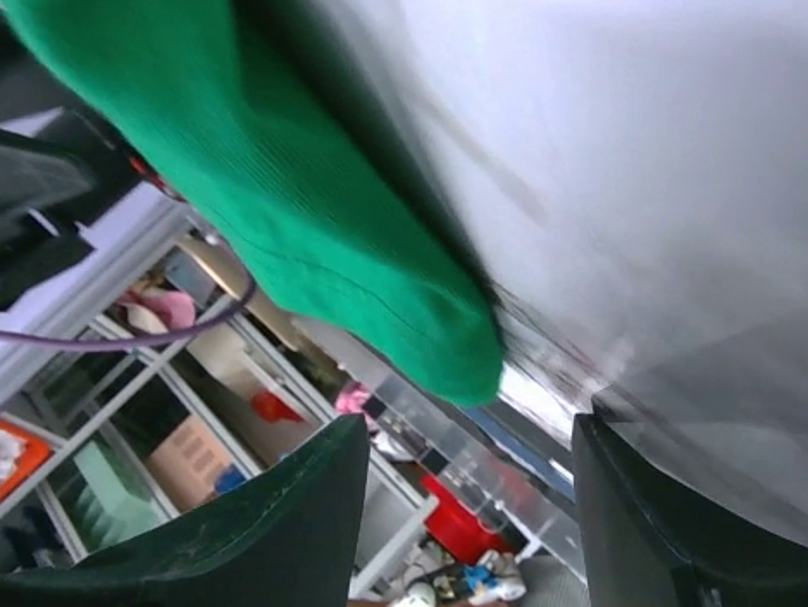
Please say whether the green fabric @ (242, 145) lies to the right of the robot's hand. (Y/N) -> N
